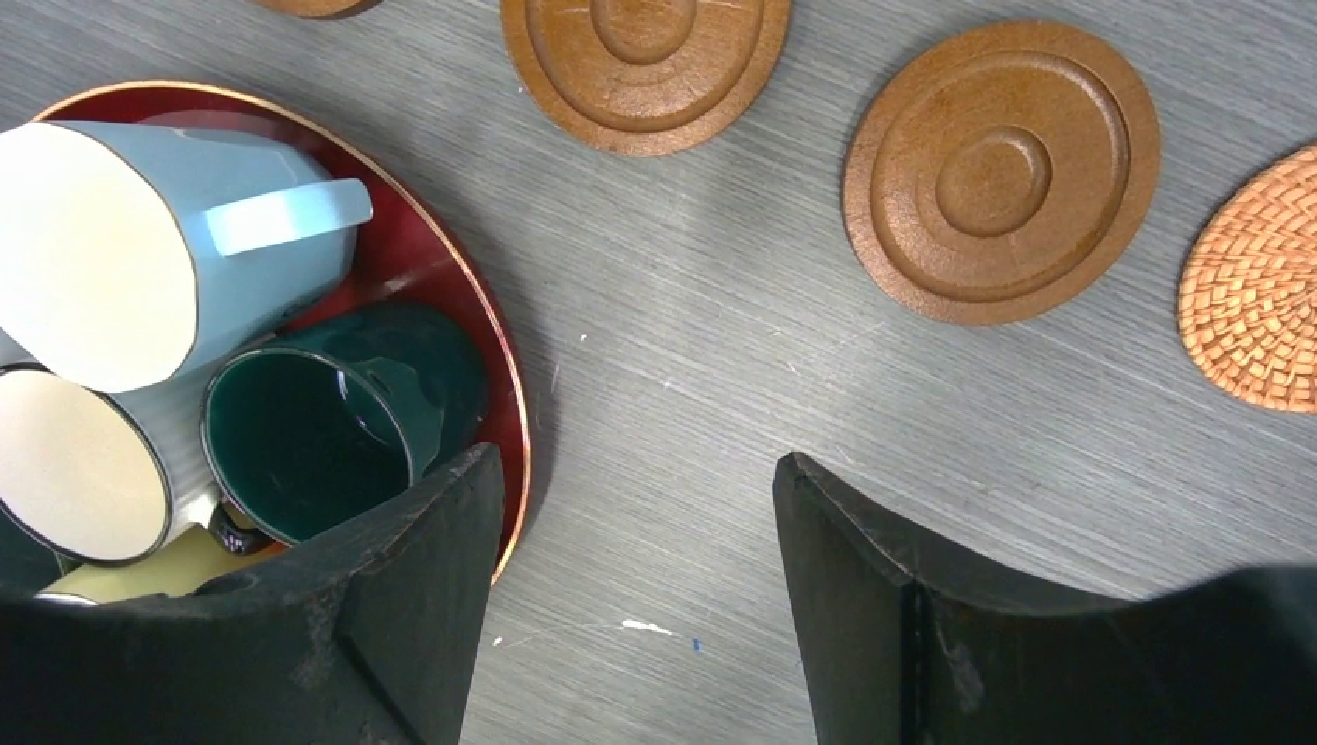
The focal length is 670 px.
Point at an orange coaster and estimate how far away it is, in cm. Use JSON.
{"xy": [1255, 303], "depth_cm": 25.1}
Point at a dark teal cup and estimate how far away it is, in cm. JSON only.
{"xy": [303, 443], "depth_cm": 29.2}
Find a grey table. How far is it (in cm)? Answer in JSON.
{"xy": [699, 357], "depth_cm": 30.4}
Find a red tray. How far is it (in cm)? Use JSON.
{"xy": [423, 264], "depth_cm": 30.3}
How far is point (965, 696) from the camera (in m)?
0.060
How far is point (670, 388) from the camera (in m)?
0.312
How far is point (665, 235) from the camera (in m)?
0.287
